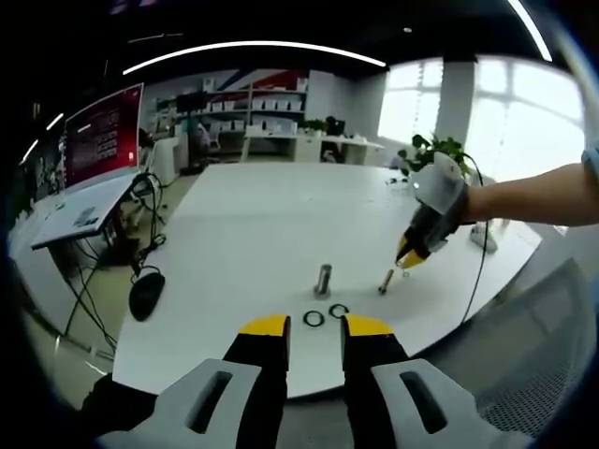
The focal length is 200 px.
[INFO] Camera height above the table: 289 mm
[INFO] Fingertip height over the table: 181 mm
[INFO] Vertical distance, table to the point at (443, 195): 228 mm
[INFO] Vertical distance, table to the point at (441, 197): 224 mm
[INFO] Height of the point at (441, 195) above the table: 227 mm
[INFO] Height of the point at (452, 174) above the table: 261 mm
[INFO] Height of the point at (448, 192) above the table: 234 mm
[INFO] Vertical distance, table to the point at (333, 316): 0 mm
